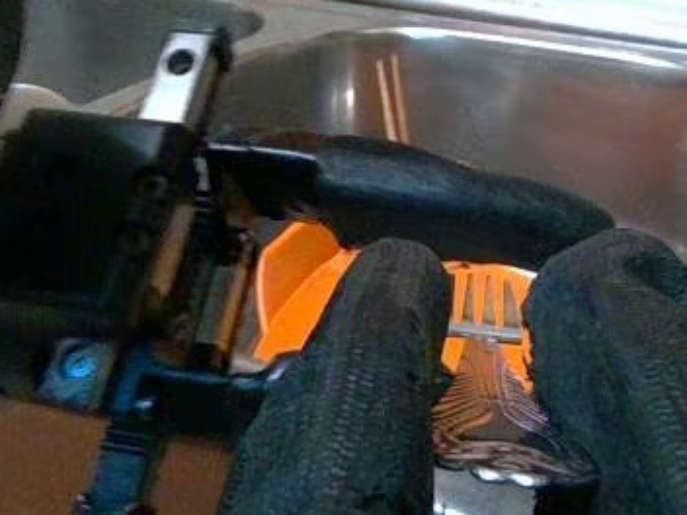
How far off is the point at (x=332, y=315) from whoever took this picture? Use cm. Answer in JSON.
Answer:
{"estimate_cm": 8.5}
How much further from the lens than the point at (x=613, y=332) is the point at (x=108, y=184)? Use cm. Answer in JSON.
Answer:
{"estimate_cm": 6.8}
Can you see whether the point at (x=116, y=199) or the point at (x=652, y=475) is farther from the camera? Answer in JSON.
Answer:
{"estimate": "point at (x=116, y=199)"}
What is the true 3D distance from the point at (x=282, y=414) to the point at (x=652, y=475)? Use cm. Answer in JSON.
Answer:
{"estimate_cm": 3.1}
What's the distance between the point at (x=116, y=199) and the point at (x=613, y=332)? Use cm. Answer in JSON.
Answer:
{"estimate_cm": 9.5}
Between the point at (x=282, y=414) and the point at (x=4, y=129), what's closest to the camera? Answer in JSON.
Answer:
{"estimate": "point at (x=282, y=414)"}
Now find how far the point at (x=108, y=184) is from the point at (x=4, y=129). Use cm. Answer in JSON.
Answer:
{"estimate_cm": 2.3}
